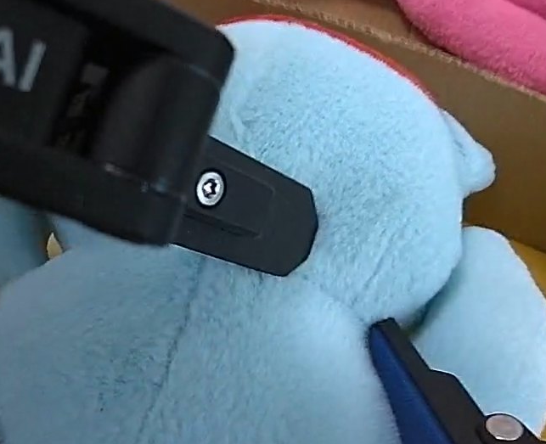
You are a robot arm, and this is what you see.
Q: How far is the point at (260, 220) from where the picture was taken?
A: 9.2cm.
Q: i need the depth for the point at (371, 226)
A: 11.3cm.
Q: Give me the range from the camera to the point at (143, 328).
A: 9.4cm.
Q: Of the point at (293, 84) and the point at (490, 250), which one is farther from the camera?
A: The point at (490, 250).
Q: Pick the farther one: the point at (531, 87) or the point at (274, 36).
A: The point at (531, 87).
